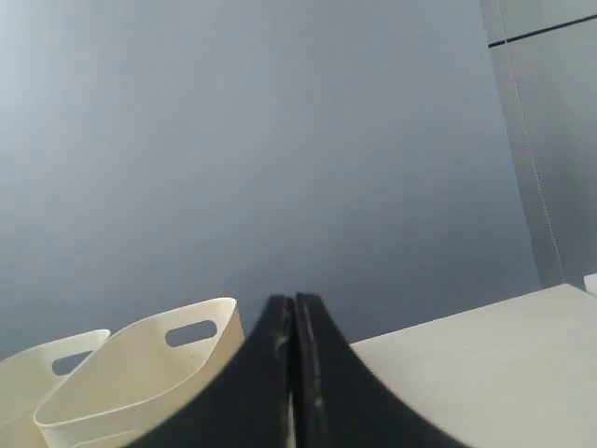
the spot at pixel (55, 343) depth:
68.3 cm
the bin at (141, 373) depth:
62.2 cm
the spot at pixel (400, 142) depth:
92.1 cm
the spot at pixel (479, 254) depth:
95.7 cm
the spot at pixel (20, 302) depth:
95.6 cm
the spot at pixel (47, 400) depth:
46.9 cm
